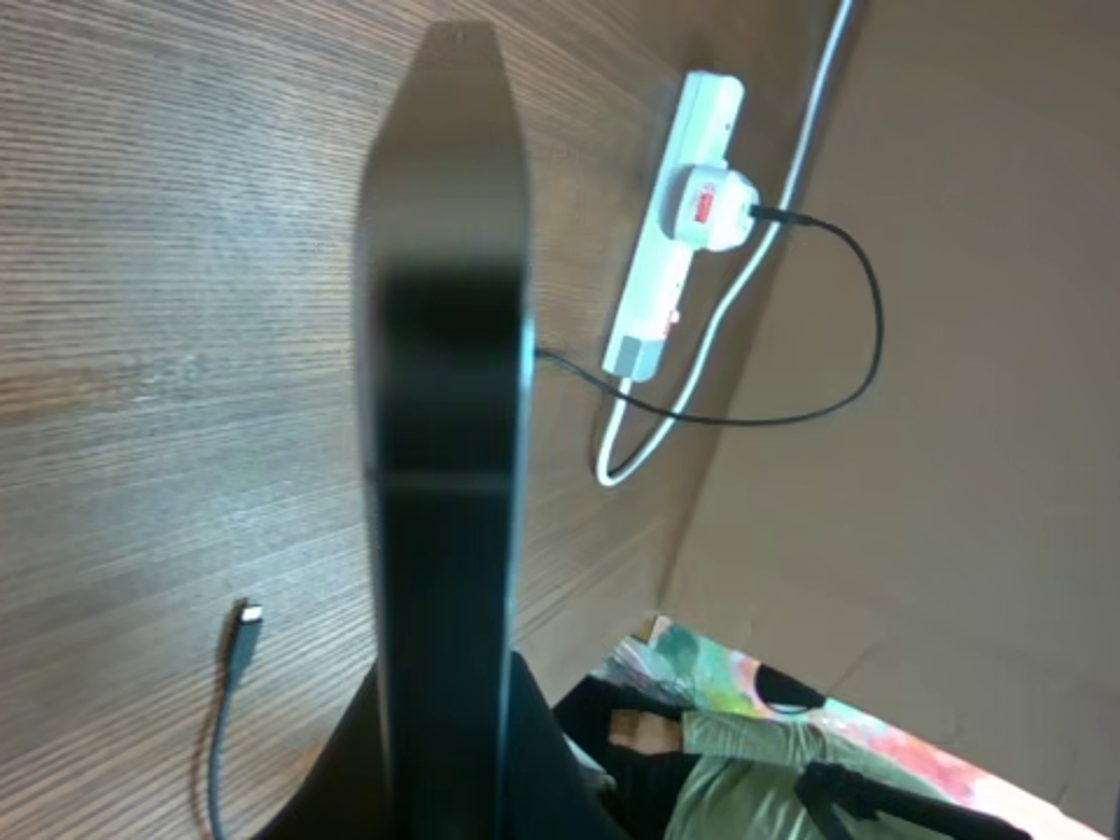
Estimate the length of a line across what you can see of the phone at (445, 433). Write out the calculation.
True size ≈ 1.0 cm
Endpoints: (365, 434), (526, 432)
Size in the image = √((526 - 365)² + (434 - 432)²) = 161 px
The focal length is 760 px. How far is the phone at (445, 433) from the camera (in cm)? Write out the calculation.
Depth = focal length · true size / size in the image = 760 · 1.0 / 161 = 4.7 cm
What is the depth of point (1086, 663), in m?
0.747
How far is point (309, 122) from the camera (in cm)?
25.6
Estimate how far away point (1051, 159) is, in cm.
69.8
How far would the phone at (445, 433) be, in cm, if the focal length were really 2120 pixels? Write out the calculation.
Depth = focal length · true size / size in the image = 2120 · 1.0 / 161 = 13.2 cm
